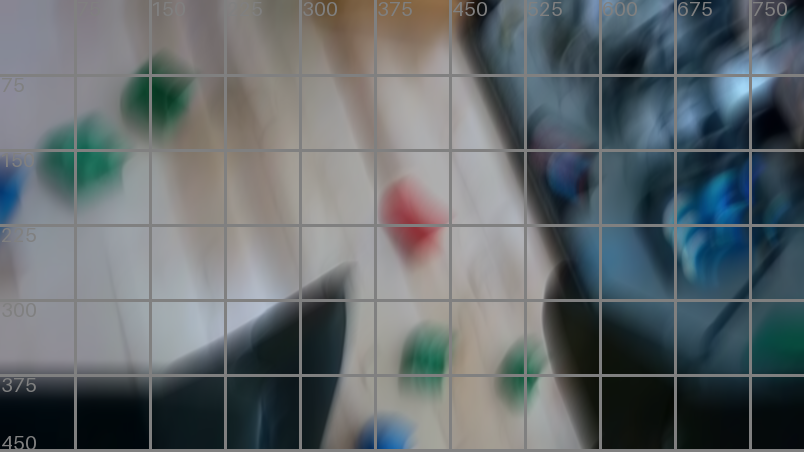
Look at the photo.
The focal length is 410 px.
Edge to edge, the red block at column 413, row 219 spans 3.2cm.
